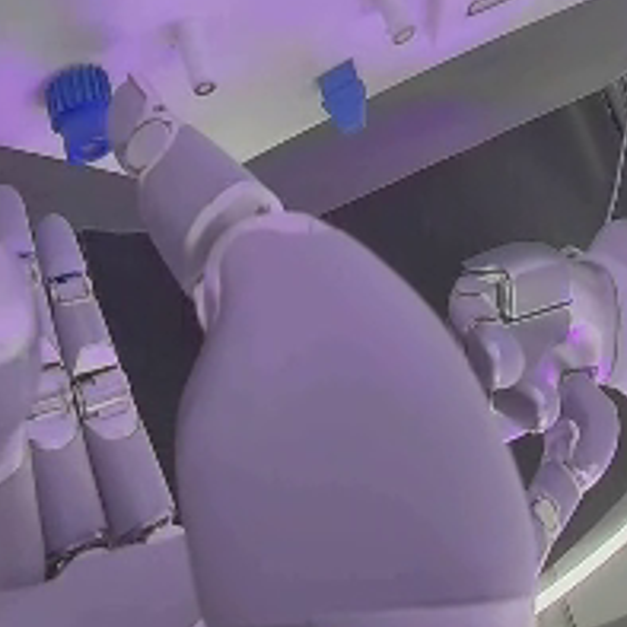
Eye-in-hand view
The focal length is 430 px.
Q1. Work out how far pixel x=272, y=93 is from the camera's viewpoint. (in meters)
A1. Its depth is about 0.192 m.

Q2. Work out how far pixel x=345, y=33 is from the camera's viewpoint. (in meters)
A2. Its depth is about 0.165 m.

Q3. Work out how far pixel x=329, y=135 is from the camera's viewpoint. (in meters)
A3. Its depth is about 0.292 m.

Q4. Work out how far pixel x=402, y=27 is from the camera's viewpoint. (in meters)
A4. Its depth is about 0.144 m.

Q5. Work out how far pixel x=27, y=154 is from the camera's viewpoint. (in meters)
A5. Its depth is about 0.149 m.

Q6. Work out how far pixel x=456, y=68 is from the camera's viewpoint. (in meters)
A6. Its depth is about 0.256 m.

